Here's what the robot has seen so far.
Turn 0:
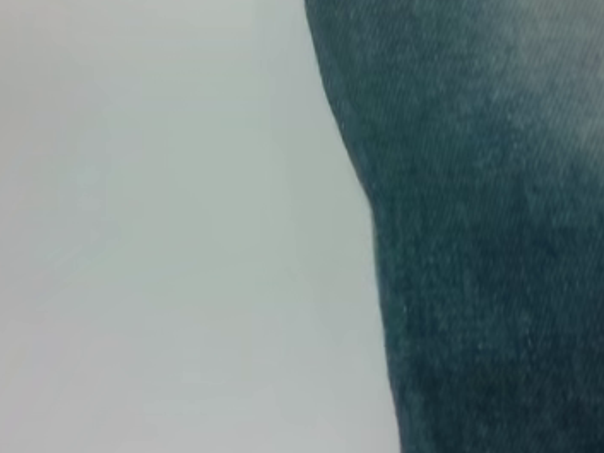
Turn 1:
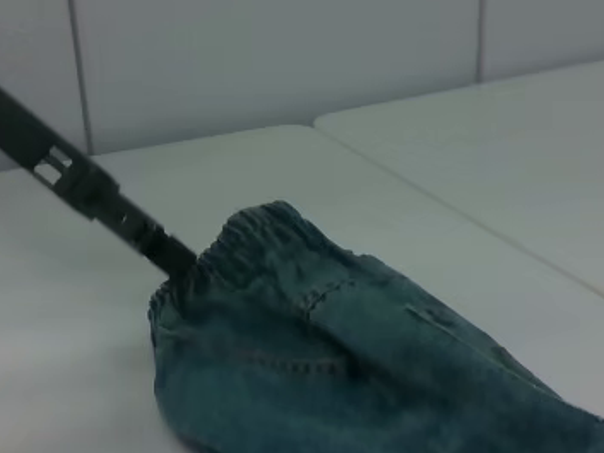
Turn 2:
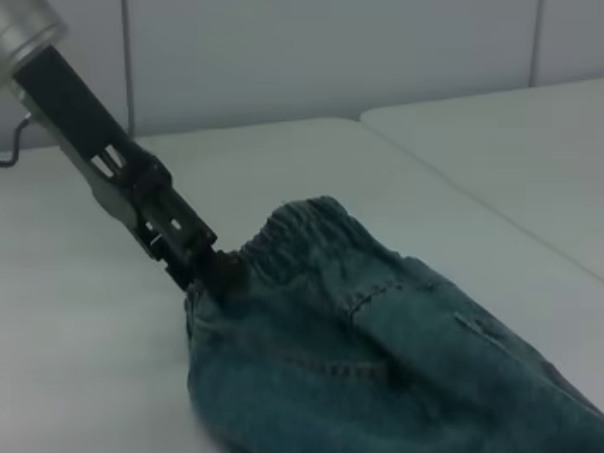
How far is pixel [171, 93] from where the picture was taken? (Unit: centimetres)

81.1 cm

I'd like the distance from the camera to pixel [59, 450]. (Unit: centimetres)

44.0 cm

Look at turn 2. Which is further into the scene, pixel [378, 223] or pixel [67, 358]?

pixel [378, 223]

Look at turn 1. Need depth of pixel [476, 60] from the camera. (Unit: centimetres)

92.5 cm

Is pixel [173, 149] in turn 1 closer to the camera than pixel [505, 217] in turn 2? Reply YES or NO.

NO

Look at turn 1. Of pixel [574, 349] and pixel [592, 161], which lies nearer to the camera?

pixel [574, 349]

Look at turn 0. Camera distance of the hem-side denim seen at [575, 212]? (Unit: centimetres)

20.7 cm

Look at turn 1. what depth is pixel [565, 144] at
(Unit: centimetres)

79.3 cm

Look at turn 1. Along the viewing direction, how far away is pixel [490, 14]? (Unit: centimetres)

91.1 cm

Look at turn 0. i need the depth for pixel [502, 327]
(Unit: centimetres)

20.6 cm

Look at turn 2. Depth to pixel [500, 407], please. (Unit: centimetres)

40.2 cm

